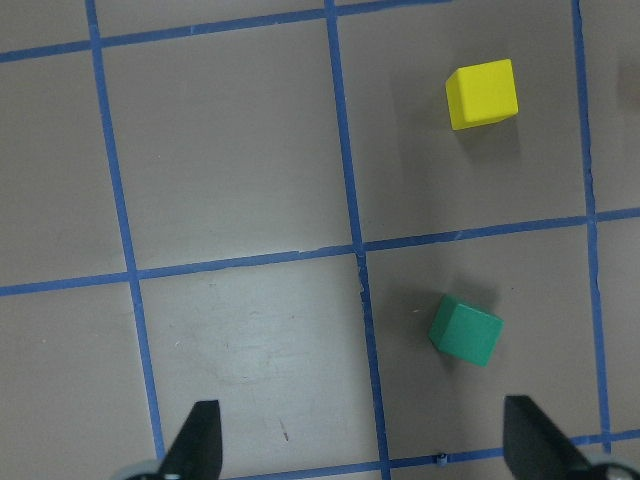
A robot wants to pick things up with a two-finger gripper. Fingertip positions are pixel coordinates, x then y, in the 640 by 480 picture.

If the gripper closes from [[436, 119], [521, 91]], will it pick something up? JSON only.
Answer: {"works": true}

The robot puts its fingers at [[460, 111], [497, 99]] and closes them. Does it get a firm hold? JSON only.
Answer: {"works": false, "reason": "too_narrow"}

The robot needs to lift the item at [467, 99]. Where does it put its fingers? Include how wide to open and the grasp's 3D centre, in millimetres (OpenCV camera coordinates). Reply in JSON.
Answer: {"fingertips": [[450, 59], [495, 139]], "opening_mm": 89, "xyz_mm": [145, -136, 452]}

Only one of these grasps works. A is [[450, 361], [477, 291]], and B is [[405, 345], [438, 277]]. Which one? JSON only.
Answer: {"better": "A", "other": "misses"}

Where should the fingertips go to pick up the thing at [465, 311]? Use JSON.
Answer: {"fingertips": [[422, 308], [500, 343]]}

